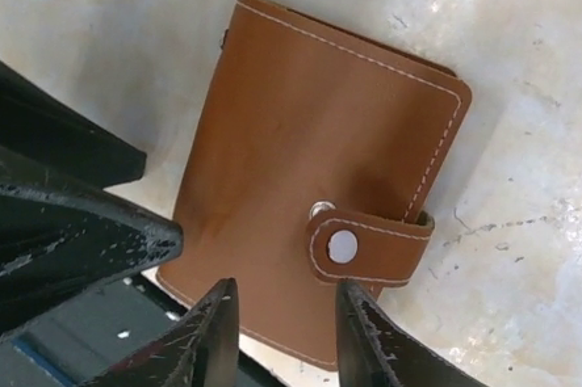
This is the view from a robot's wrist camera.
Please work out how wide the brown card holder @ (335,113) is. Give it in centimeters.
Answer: 8.1 cm
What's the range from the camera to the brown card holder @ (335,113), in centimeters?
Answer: 16.8 cm
